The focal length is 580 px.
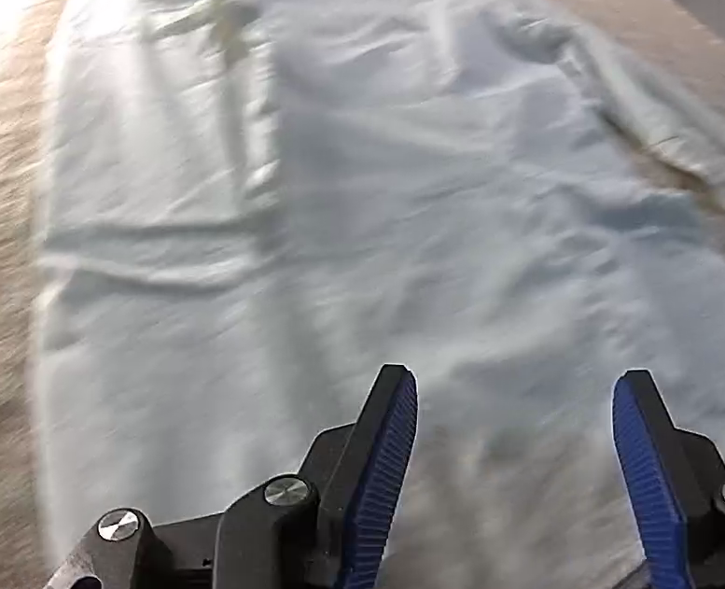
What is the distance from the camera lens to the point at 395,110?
0.315m

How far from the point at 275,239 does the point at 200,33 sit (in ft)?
0.493

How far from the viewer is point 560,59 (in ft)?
1.348

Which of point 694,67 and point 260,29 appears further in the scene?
point 694,67

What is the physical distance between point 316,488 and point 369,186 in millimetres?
208

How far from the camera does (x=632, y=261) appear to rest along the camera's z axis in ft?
0.888

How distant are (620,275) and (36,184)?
0.957 feet

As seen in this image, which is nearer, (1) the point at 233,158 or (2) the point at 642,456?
(2) the point at 642,456

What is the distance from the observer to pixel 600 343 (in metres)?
0.240

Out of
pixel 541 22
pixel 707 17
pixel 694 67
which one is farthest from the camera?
pixel 707 17

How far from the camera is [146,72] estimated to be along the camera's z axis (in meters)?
0.278

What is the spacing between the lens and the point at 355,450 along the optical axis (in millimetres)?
94

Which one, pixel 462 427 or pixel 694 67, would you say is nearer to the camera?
pixel 462 427

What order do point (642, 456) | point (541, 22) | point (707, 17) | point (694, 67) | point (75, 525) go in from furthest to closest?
point (707, 17), point (694, 67), point (541, 22), point (75, 525), point (642, 456)

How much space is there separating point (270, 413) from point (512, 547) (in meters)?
0.094

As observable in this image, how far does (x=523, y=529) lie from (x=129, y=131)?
24.0 cm

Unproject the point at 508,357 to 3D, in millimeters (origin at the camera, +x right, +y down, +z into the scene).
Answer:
(59, 26, 229)

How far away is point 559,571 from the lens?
6.91 inches

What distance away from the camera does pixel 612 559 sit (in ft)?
0.587

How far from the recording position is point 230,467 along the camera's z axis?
0.177 meters

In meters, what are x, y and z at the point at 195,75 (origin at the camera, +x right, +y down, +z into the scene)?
(-0.094, -0.111, 0.281)

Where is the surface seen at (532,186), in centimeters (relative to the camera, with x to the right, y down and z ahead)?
(9.0, -5.8, 29.4)

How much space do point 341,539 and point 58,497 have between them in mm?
133
